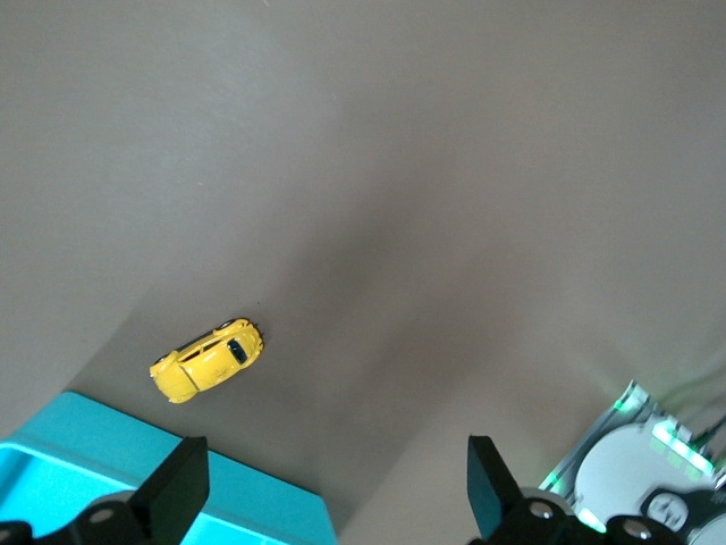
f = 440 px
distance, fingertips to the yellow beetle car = 0.27 meters.
